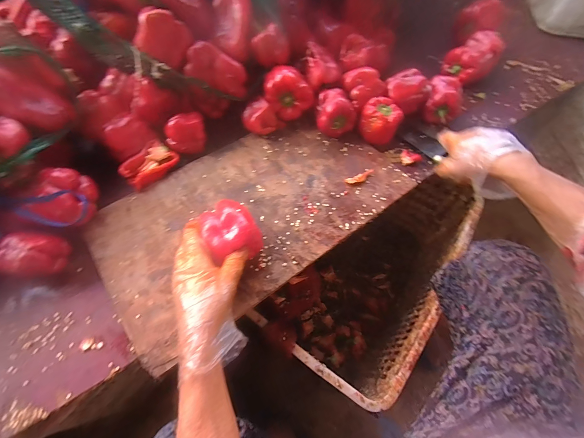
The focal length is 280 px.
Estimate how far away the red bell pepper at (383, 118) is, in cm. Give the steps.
Opposite edges: (391, 99), (367, 142)
Real span ≈ 10.2 cm
Span in the image = √((391 - 367)² + (142 - 99)²) = 49 px
Depth = focal length × real span / span in the image = 280 × 10.2 / 49 = 58.3 cm
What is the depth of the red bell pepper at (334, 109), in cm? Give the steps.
Opposite edges: (336, 87), (336, 138)
Real span ≈ 10.5 cm
Span in the image = 138 - 87 = 51 px
Depth = focal length × real span / span in the image = 280 × 10.5 / 51 = 57.6 cm
